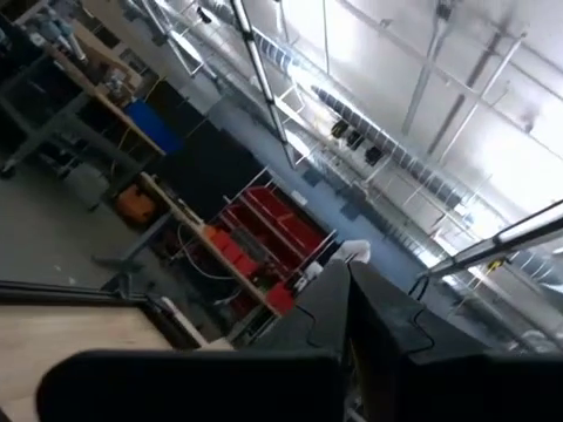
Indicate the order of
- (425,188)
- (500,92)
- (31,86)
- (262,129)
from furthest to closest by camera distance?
1. (262,129)
2. (425,188)
3. (31,86)
4. (500,92)

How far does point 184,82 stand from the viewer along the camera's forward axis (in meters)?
4.275

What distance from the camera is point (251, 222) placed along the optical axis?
3.205m

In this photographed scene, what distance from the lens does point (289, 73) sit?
147.20 inches

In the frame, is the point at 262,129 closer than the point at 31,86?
No

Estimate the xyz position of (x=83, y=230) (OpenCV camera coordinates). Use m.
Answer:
(-1.398, 0.139, 2.828)

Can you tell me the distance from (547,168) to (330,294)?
2895 millimetres

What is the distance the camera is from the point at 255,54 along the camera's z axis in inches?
136.77

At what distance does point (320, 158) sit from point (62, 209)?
8.265 feet

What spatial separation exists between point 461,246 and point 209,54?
3.381 m

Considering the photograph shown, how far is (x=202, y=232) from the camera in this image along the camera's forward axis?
2.744 meters

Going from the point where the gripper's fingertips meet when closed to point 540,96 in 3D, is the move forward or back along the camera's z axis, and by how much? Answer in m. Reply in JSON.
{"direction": "forward", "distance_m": 1.907}

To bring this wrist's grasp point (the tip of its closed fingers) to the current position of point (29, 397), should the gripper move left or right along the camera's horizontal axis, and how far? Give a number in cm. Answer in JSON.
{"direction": "left", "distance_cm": 26.0}

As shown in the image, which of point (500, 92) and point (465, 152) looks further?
point (465, 152)

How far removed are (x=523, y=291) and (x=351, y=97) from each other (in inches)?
101.19

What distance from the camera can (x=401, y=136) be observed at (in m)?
3.333

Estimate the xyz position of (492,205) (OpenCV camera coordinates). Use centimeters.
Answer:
(179.2, -4.5, 307.0)

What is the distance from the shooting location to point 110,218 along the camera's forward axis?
3482 mm

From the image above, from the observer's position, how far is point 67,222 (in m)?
2.739

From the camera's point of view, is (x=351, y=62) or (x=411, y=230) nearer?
(x=351, y=62)

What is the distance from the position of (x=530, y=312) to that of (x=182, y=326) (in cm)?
382.1

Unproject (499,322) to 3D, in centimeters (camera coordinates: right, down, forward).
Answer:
(224.0, 115.6, 369.0)

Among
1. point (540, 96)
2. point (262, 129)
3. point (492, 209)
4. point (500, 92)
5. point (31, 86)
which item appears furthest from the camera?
point (262, 129)

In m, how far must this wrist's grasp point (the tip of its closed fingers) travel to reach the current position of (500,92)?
2.586

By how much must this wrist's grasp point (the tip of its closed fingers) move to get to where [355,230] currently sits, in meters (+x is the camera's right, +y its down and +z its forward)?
(0.800, 0.193, 4.004)

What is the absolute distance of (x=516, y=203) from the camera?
2.868 m

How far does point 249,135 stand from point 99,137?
167.0cm
